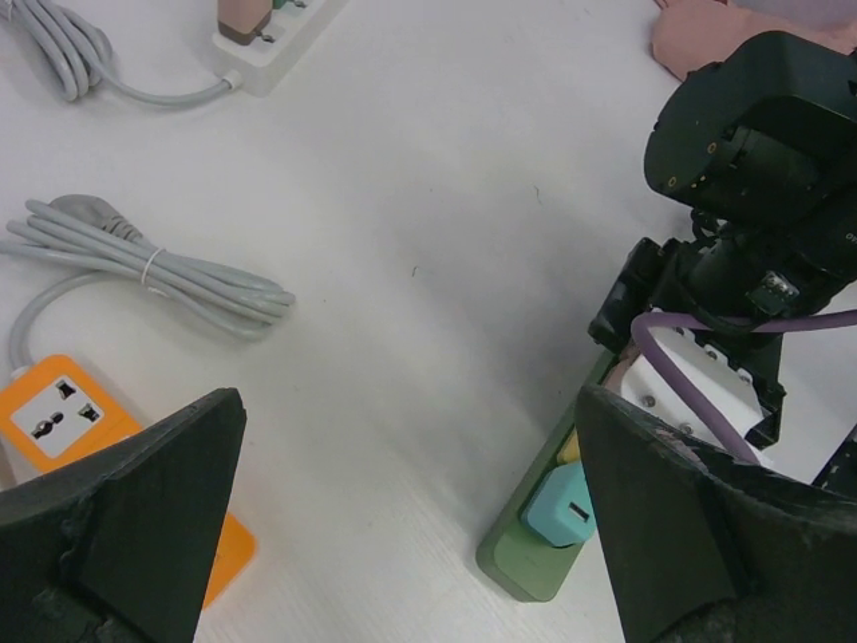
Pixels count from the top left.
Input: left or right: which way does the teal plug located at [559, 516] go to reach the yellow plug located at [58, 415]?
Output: Left
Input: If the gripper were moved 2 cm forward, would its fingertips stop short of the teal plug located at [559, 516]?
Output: Yes
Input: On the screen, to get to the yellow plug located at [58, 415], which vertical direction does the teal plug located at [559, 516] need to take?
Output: Up
